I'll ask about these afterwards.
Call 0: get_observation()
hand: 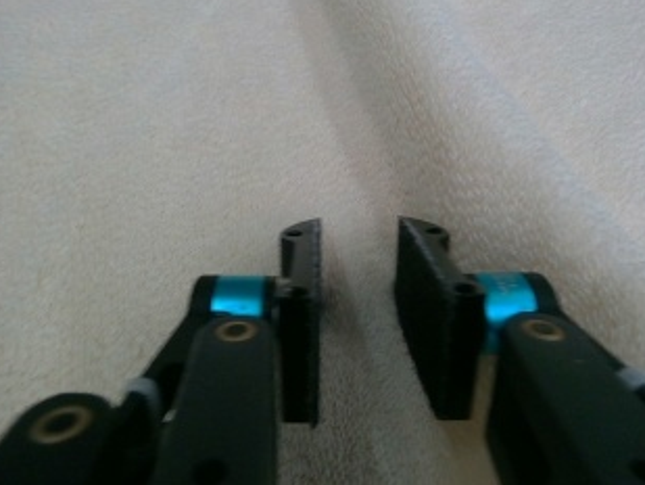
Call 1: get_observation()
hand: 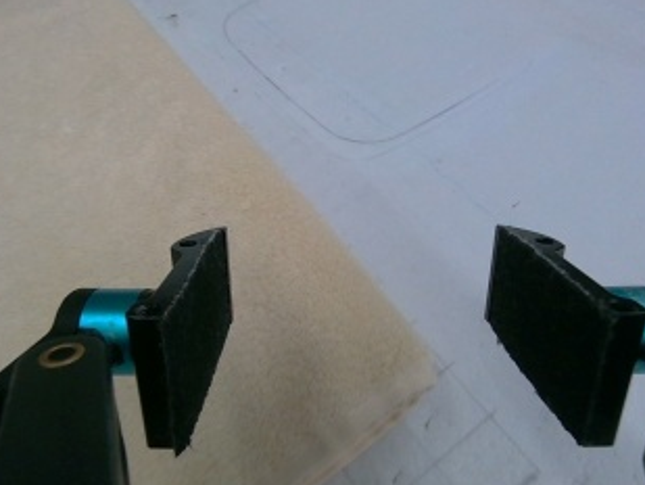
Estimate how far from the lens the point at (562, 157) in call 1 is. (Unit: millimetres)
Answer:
209 mm
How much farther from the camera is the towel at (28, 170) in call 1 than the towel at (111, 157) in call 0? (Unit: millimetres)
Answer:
42 mm
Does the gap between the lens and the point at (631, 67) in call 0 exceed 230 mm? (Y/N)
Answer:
N
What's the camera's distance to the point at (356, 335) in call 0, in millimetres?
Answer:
110 mm
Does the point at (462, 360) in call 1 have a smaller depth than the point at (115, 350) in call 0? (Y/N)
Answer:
N
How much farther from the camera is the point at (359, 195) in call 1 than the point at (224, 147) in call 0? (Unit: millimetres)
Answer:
34 mm
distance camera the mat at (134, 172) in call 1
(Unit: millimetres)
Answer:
202 mm
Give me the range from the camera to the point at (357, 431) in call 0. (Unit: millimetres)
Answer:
97 mm
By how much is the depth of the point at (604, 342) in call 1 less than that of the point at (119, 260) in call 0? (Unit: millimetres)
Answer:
67 mm
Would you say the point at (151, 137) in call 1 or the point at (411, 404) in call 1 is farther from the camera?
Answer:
the point at (151, 137) in call 1
